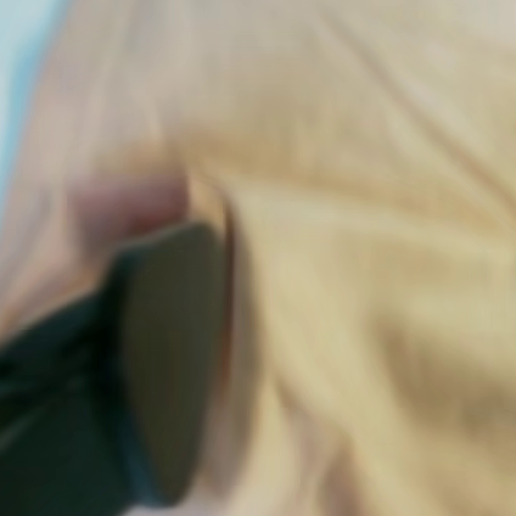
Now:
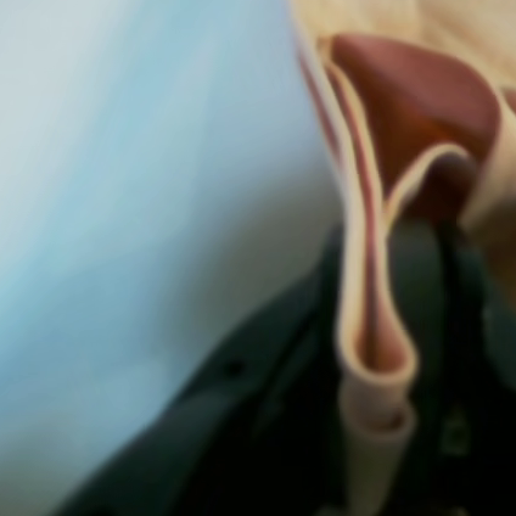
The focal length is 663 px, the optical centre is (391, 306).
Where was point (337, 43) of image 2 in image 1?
[77, 192]
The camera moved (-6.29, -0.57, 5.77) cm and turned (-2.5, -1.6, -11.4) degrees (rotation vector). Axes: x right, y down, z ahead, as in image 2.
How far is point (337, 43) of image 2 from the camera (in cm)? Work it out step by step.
Same point in image 1: (77, 192)
Lens distortion: small
Without the rotation = (77, 192) rotated by (2.5, 1.6, 11.4) degrees = (128, 106)
Disparity in x = 128 − 337 = -209 px
Pixels from centre = 128 − 391 = -263 px
Depth = (focal length × move right − pixels from centre × move ahead) / disparity = (663 × (-6.29) − (-263) × 5.77) / (-209) = (-4170.27 − (-1517.51)) / (-209) = -2652.76 / (-209) = 12.7 cm
